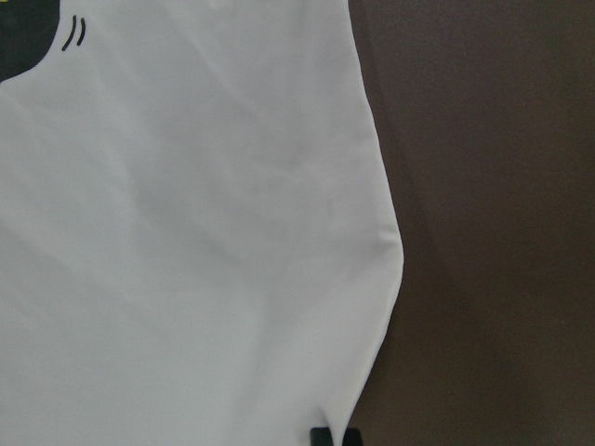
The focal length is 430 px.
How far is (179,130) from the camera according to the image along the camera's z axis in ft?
0.77

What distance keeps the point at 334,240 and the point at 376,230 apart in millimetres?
21

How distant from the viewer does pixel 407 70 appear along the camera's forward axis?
0.21m

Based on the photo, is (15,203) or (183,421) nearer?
(183,421)

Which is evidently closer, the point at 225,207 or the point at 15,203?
the point at 225,207

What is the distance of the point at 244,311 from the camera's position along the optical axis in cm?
22.3

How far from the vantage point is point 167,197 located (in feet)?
0.77

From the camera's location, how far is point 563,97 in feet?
0.66

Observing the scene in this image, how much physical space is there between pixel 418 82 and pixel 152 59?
0.474 feet

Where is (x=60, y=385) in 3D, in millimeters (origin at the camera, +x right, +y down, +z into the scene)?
(-133, 92, 240)

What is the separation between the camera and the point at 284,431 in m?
0.20

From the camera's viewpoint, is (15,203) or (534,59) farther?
(15,203)

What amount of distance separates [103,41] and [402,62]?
6.58 inches

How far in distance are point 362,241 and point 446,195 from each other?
1.82 inches

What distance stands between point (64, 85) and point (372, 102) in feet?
0.58

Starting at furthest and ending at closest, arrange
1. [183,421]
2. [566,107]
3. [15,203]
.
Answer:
[15,203] → [183,421] → [566,107]

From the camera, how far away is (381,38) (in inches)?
8.58

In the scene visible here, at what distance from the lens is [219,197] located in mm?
229

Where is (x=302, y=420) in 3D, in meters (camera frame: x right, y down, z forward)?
(0.002, 0.089, 0.193)

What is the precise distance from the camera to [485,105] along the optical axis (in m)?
0.21

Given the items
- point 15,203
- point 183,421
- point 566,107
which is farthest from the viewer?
point 15,203

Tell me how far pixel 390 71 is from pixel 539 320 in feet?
0.45

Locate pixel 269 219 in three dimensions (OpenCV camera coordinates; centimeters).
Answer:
(-1.5, -0.1, 22.3)
